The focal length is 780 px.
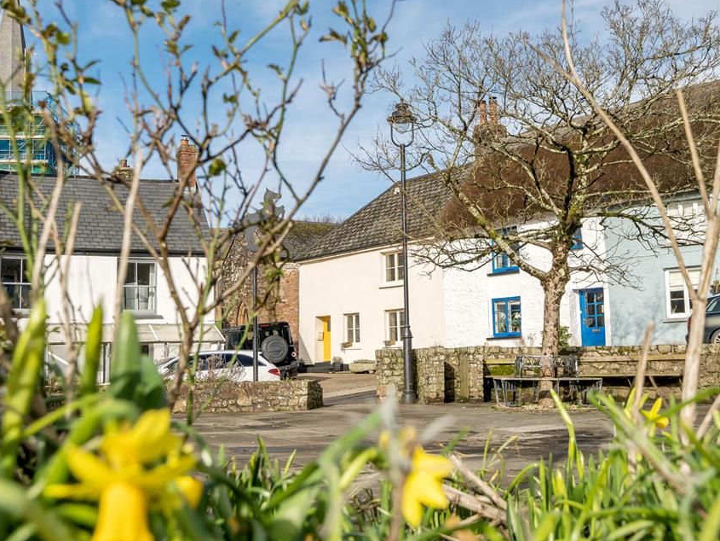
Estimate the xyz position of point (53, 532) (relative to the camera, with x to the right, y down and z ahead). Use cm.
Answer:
(-29, 25, 74)

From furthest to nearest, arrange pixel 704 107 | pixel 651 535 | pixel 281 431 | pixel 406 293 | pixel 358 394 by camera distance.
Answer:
pixel 358 394 → pixel 406 293 → pixel 704 107 → pixel 281 431 → pixel 651 535

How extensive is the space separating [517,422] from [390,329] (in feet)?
57.7

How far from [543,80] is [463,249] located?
11.6ft

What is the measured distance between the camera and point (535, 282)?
2383cm

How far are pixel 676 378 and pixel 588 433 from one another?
19.0 feet

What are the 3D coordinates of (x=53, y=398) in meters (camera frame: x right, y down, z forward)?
(-0.56, 0.23, 1.42)

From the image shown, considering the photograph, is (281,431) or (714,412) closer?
(714,412)

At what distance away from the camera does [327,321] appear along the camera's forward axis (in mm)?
32935

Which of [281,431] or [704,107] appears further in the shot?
[704,107]

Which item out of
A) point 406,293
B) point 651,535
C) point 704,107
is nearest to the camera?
point 651,535

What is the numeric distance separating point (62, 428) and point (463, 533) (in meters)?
0.64

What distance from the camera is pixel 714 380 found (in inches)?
572

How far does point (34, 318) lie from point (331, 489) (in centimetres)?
49

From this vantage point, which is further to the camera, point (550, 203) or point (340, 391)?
point (340, 391)

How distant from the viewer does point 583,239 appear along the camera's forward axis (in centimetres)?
2284

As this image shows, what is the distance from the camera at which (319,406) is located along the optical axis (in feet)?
52.3

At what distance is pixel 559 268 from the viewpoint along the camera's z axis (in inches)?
552

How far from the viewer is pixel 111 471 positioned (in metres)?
0.75

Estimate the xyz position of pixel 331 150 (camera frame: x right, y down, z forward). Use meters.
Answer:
(-0.06, -0.27, 1.78)

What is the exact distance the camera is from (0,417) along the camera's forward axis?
1.18 meters

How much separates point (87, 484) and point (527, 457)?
7373 mm

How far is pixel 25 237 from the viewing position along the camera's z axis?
1682mm
